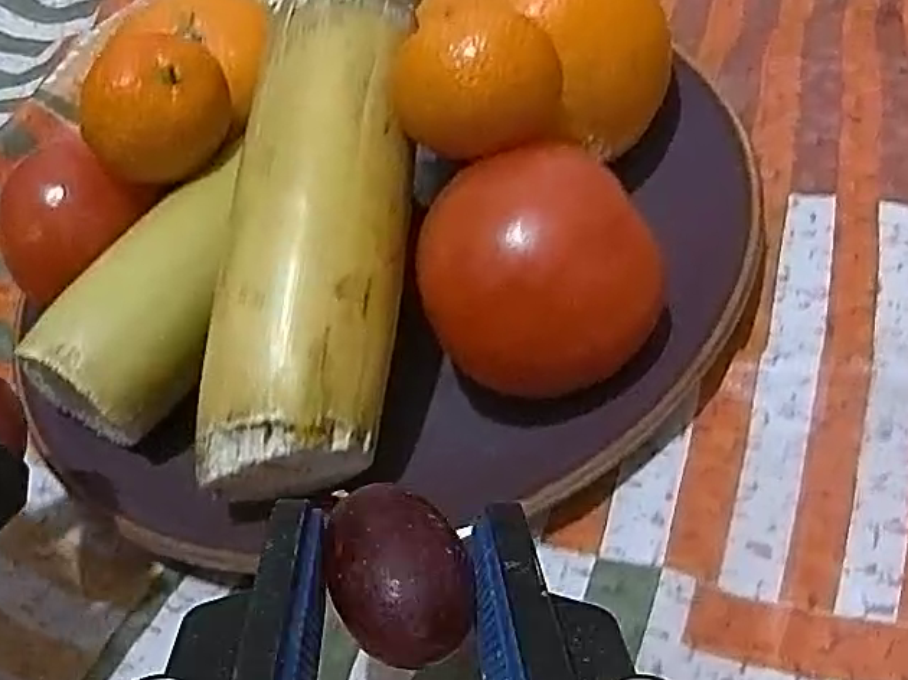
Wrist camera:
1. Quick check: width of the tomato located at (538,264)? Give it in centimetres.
5 cm.
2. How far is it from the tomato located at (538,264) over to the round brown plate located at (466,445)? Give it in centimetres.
4 cm.
